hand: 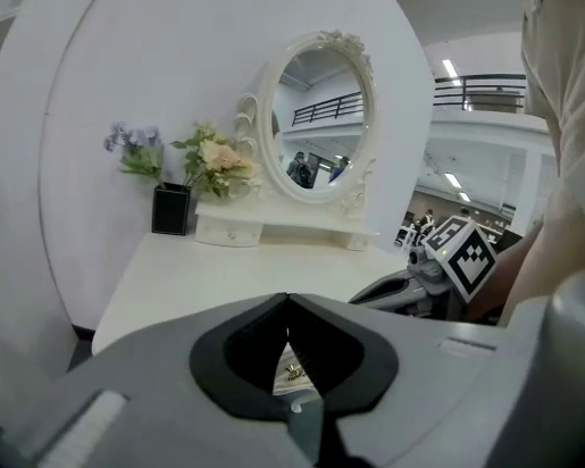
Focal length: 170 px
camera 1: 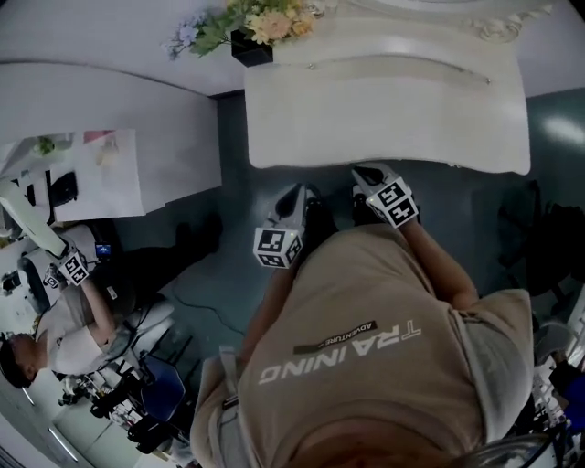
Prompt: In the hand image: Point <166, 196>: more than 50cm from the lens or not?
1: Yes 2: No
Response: 2

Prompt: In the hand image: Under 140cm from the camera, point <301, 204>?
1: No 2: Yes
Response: 2

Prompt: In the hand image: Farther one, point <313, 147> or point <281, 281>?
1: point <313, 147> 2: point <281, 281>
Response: 1

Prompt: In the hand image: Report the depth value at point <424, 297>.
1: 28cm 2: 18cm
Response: 2

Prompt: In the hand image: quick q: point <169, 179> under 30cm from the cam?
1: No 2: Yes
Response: 1

